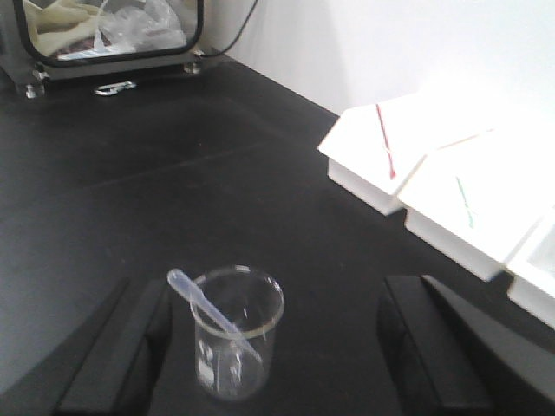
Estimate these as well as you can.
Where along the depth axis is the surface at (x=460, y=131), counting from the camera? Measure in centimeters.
73.6
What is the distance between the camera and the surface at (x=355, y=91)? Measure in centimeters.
90.5
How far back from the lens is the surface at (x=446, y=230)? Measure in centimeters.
56.9
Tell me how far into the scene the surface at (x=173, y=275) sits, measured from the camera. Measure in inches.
13.3
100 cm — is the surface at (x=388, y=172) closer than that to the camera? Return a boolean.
true
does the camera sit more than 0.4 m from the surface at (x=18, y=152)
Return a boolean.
true
